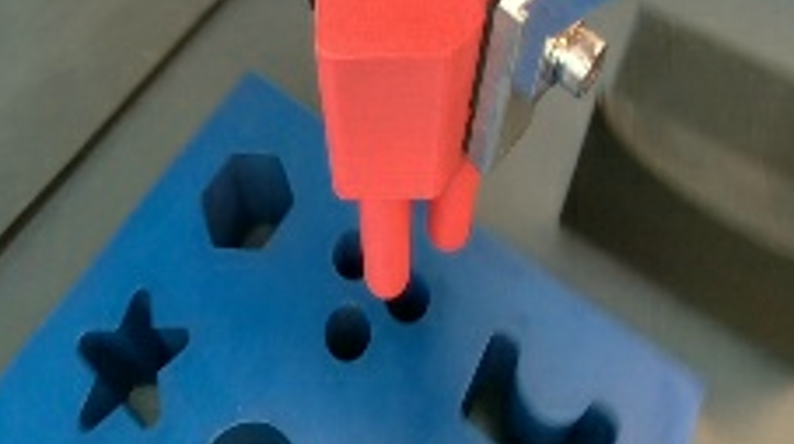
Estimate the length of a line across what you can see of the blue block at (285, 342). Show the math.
True size ≈ 24.0 cm
Opposite edges: (33, 342), (645, 342)
Size in pixels = 645 - 33 = 612 px
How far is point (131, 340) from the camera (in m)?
0.23
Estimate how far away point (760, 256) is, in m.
0.22
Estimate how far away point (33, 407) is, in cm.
20.7
